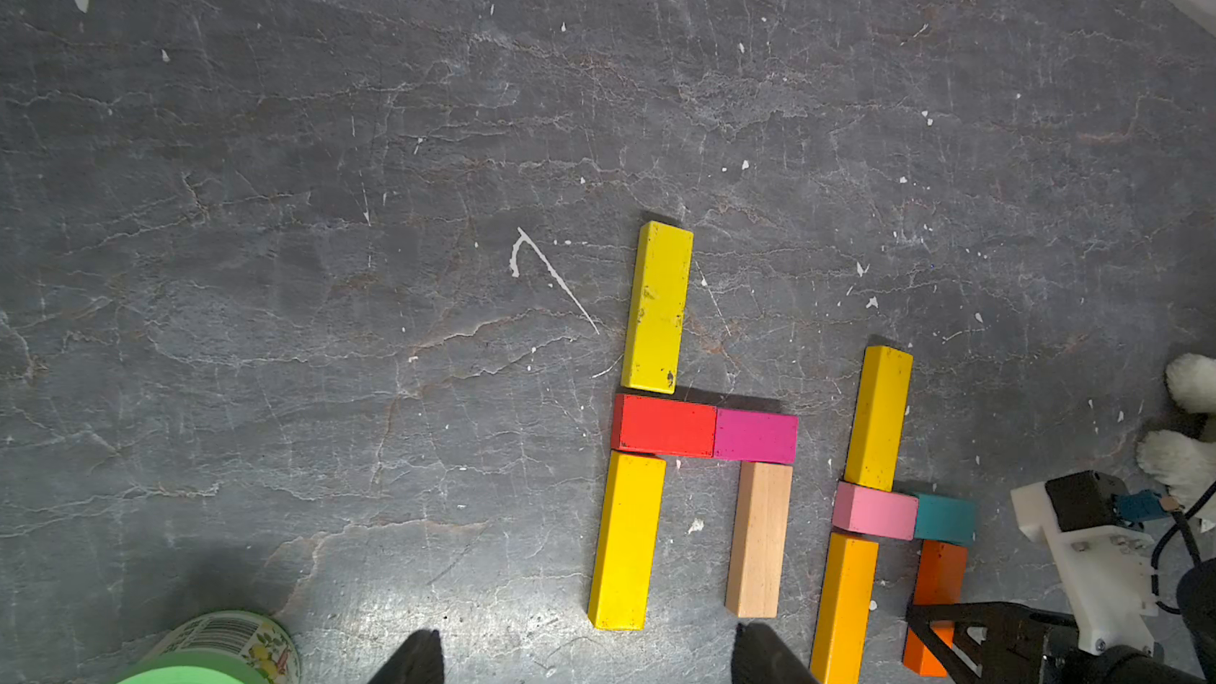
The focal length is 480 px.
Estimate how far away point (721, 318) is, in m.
0.303
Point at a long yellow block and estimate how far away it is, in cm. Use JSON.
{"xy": [617, 611], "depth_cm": 26.5}
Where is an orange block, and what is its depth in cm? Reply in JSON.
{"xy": [944, 557], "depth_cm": 34.8}
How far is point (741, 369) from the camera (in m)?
0.308
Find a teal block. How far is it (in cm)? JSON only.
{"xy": [944, 515], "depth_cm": 34.7}
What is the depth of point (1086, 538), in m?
0.273
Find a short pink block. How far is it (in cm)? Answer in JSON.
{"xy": [872, 512], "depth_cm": 32.5}
